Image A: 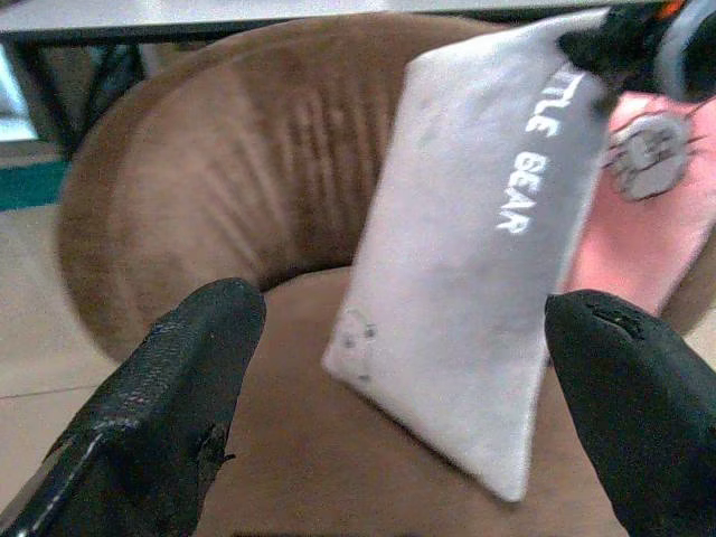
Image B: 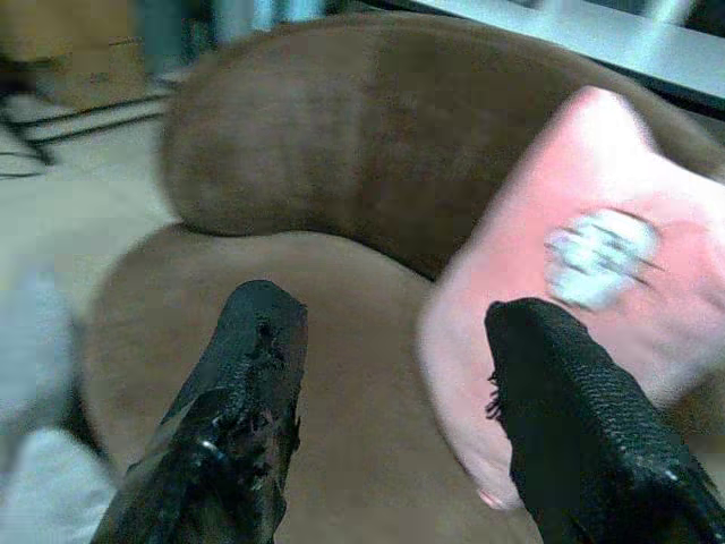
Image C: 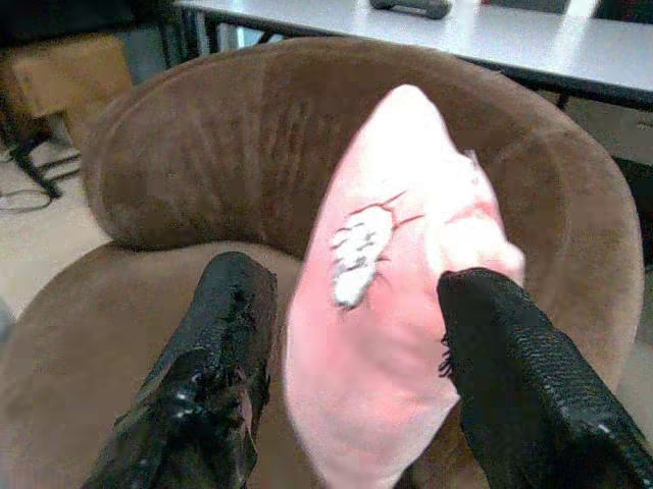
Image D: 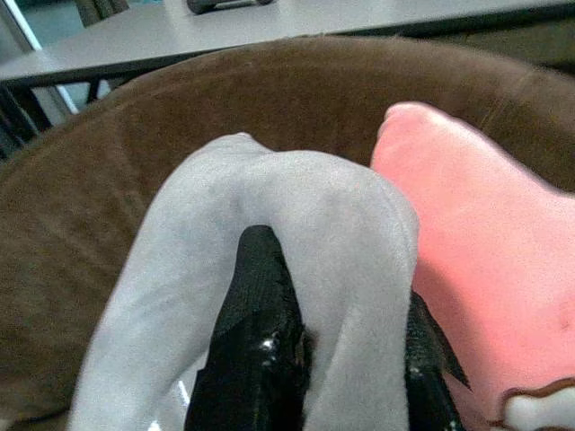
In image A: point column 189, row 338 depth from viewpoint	70 mm
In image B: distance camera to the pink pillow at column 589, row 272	362 mm
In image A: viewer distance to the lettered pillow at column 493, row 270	410 mm
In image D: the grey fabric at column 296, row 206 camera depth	73 mm
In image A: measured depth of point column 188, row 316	77 mm
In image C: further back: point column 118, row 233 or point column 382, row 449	point column 118, row 233
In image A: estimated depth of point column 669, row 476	65 mm
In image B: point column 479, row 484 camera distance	508 mm
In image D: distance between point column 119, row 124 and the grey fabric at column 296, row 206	482 mm
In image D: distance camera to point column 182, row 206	117 mm
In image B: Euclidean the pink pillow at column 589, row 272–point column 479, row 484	282 mm
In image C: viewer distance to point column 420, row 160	319 mm
